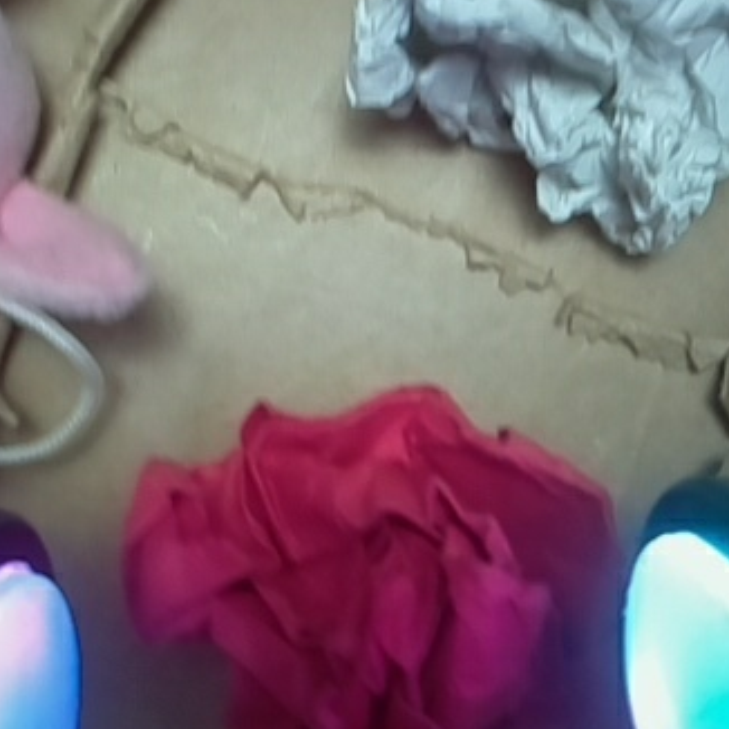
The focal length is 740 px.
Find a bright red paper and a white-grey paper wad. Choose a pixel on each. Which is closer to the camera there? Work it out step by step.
Bright red paper: at (401, 575), depth ≈ 7.4 cm
White-grey paper wad: at (604, 39), depth ≈ 9.5 cm
Comparison: 7.4 < 9.5
Answer: bright red paper
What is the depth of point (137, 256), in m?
0.09
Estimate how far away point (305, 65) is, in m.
0.11
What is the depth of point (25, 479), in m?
0.11
